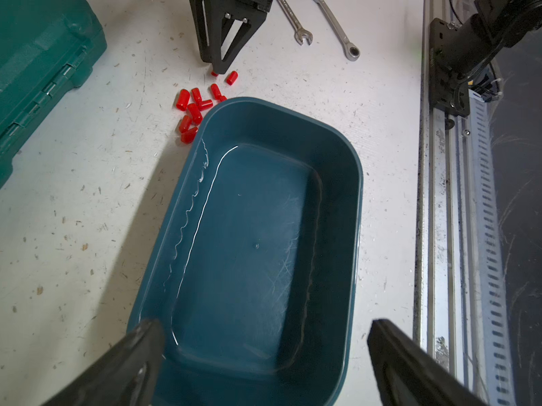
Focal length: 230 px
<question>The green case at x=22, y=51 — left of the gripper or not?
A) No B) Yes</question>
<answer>B) Yes</answer>
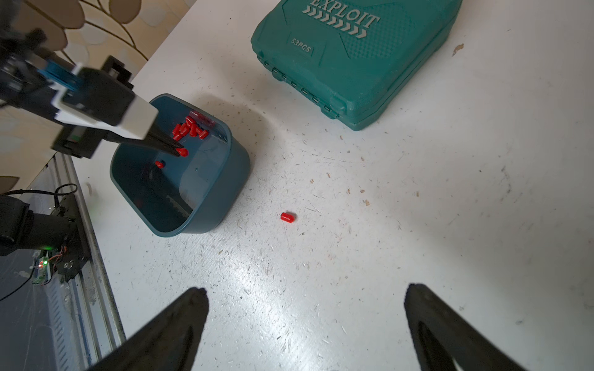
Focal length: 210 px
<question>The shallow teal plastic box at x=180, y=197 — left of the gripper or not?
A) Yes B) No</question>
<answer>A) Yes</answer>
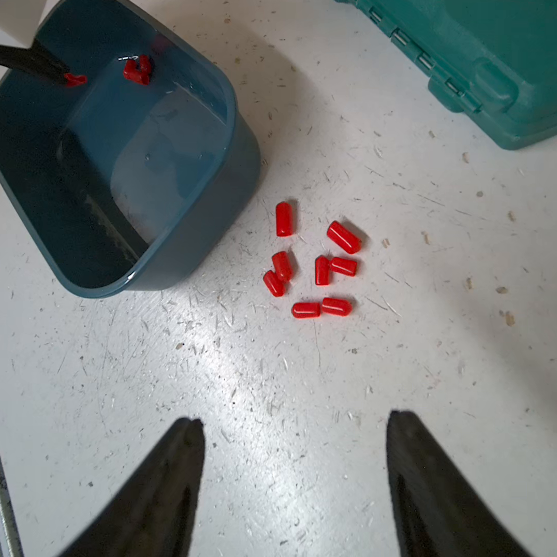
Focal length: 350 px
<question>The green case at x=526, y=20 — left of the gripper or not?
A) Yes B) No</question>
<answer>B) No</answer>
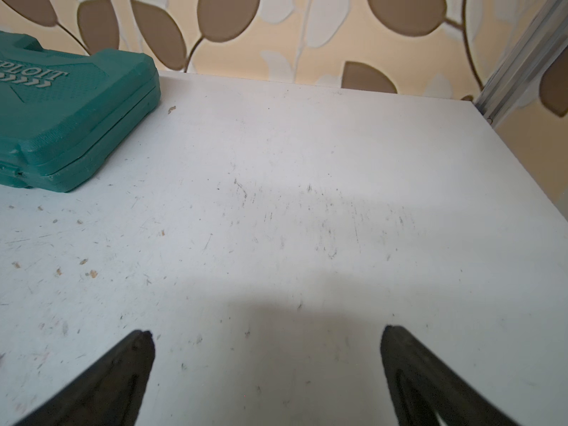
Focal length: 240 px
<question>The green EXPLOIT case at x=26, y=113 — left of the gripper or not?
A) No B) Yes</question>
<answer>B) Yes</answer>
